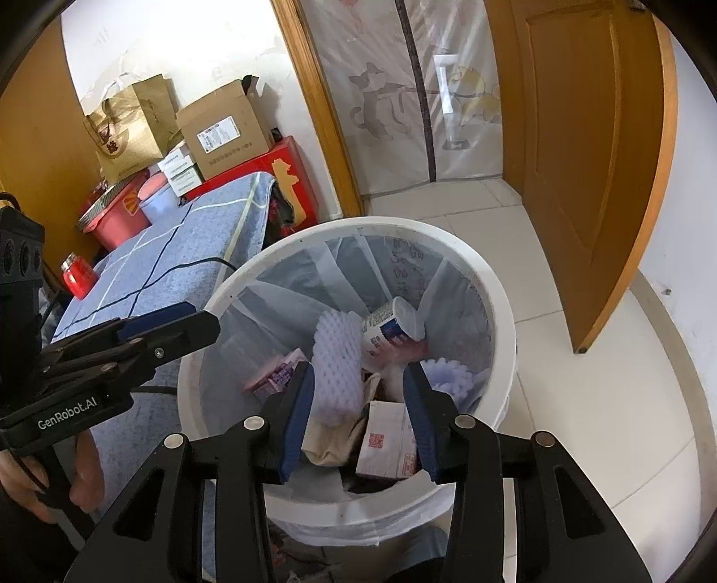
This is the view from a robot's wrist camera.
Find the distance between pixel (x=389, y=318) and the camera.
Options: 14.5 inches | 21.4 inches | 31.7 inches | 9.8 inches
9.8 inches
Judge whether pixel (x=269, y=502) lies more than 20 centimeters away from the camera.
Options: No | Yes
No
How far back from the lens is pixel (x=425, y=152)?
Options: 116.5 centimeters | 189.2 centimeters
116.5 centimeters
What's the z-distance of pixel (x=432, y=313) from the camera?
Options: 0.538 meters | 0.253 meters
0.253 meters
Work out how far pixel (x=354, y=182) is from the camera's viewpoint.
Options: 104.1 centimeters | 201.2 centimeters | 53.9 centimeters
104.1 centimeters
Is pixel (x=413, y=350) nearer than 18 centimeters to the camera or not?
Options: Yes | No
No
